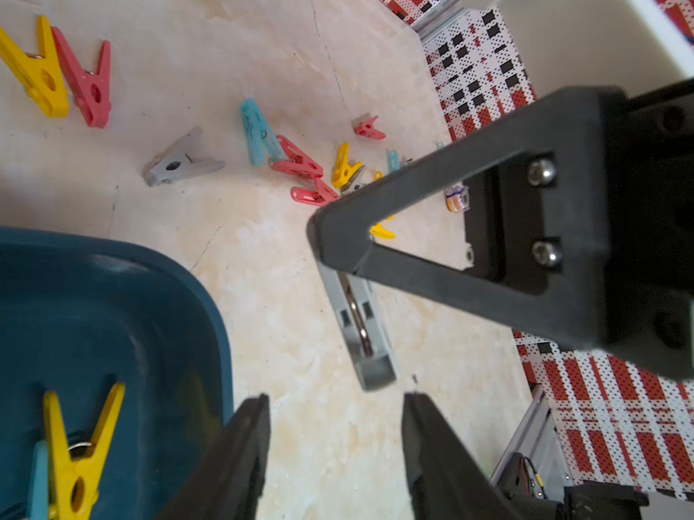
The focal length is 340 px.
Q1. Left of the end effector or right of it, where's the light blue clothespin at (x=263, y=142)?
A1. left

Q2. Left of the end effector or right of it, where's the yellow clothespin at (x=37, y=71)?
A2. left

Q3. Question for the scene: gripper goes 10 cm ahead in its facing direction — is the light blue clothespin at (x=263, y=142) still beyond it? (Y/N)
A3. Y

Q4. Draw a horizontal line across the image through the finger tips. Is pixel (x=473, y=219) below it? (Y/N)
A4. N

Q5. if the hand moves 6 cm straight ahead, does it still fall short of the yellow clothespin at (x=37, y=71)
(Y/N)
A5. Y

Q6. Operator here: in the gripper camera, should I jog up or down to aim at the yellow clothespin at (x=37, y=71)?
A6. up

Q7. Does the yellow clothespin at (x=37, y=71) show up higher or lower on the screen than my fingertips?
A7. higher

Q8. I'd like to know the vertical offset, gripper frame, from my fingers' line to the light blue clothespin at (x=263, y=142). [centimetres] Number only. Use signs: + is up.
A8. 1.2

